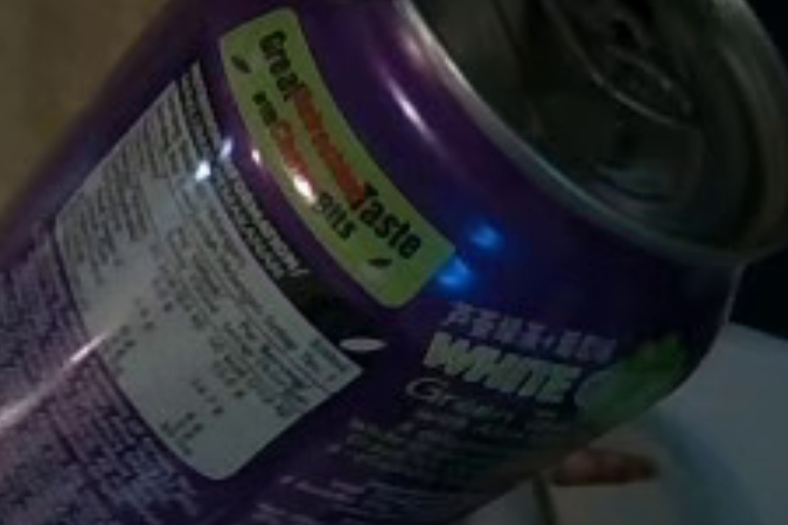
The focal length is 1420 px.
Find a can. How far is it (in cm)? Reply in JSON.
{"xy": [358, 257], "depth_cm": 11.8}
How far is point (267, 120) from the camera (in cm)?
12.1
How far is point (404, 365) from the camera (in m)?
0.122
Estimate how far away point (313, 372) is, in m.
0.126
